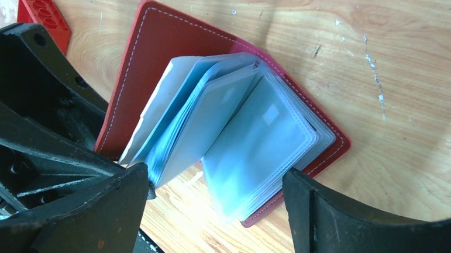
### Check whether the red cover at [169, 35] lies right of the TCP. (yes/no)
No.

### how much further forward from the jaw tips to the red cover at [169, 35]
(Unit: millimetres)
Still 40 mm.

